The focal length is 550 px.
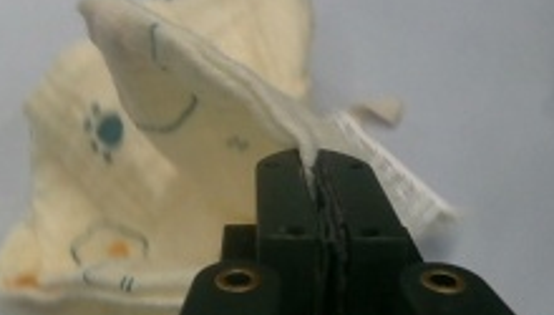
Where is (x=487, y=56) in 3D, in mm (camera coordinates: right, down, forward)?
(106, -50, 284)

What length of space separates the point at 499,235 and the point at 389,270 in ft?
0.545

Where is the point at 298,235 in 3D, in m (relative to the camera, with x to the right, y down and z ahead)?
(0.003, 0.012, 0.084)

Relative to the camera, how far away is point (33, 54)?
0.820 ft

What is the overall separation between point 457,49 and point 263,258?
231 mm

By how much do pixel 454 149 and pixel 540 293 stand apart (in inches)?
2.83

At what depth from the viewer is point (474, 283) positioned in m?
0.076

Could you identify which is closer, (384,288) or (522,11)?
(384,288)

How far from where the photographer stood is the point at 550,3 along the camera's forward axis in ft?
1.022

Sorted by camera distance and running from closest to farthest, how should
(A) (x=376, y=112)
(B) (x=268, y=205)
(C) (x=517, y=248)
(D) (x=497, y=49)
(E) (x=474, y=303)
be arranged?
(E) (x=474, y=303) → (B) (x=268, y=205) → (C) (x=517, y=248) → (A) (x=376, y=112) → (D) (x=497, y=49)

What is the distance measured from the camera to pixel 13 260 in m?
0.190

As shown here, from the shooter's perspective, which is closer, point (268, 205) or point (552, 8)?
point (268, 205)

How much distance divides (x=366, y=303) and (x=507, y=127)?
0.205 meters

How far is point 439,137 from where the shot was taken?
25.3cm

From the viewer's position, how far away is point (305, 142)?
0.135 m

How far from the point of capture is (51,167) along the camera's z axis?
19.4 cm

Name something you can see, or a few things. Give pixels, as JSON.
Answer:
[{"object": "cloth", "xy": [167, 124]}]

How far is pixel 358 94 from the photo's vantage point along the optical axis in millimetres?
260
